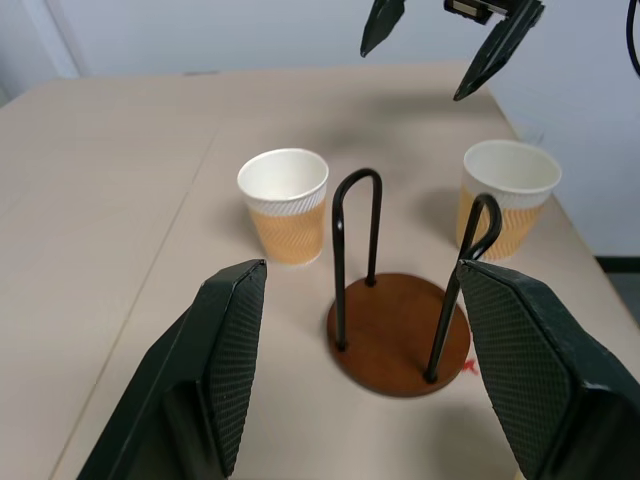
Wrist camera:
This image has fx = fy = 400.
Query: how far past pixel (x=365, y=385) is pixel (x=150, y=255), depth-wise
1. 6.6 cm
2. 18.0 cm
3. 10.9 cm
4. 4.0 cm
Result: 3.
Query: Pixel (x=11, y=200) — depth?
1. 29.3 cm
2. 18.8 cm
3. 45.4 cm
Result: 3.
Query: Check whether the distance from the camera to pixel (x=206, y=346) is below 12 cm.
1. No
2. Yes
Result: 2.
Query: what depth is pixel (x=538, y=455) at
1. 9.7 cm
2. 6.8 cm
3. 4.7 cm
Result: 2.
